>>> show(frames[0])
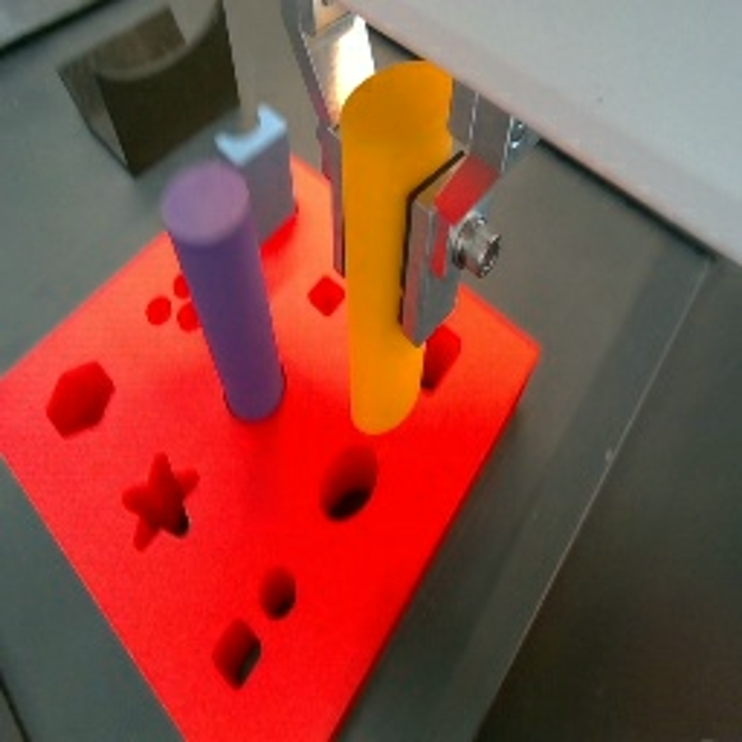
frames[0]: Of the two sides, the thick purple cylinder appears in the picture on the left.
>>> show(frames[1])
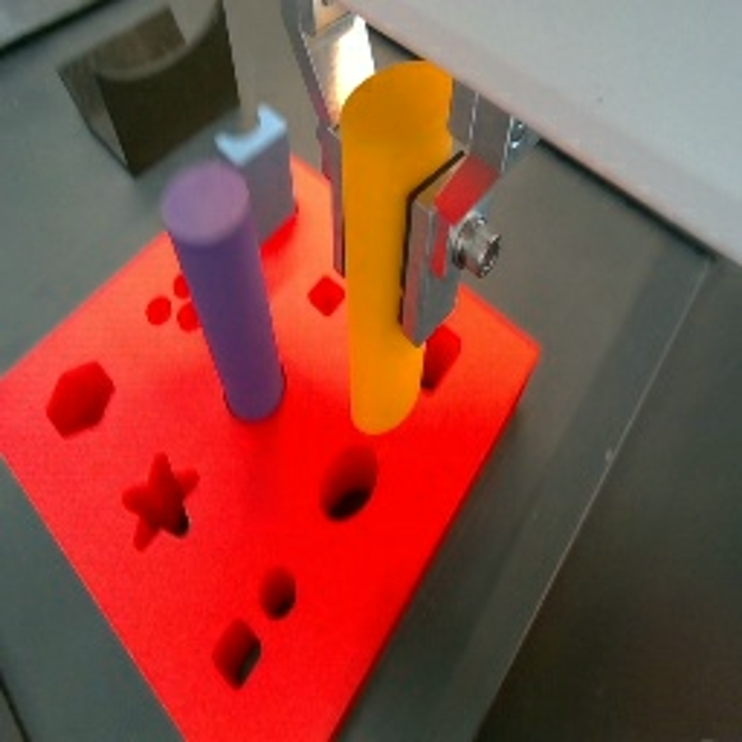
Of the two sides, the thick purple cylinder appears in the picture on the left.
